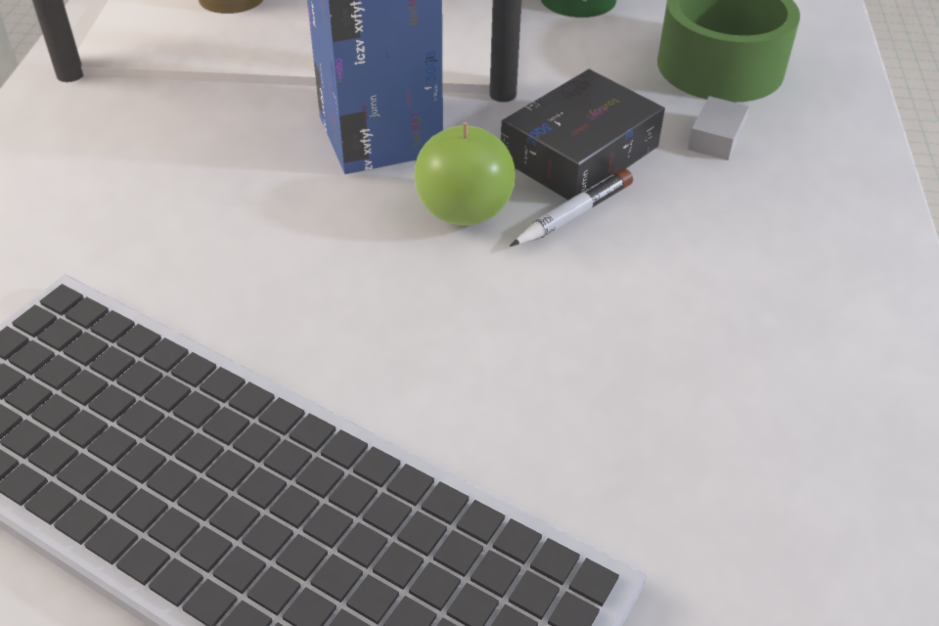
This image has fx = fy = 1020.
[INFO] real distance the marker at <576, 206> to the box at <582, 133>: 5.1 centimeters
[INFO] the block at <718, 128> observed depth: 67.3 centimeters
[INFO] measured depth of the marker at <576, 206>: 62.6 centimeters
[INFO] depth reading for point <80, 251>: 60.6 centimeters
[INFO] the box at <582, 133> observed depth: 64.1 centimeters
[INFO] point <67, 415> camera depth: 49.8 centimeters
[INFO] point <595, 186> or point <874, 359> in front: point <874, 359>
[INFO] which nearer point <307, 79> vs point <429, 298>: point <429, 298>
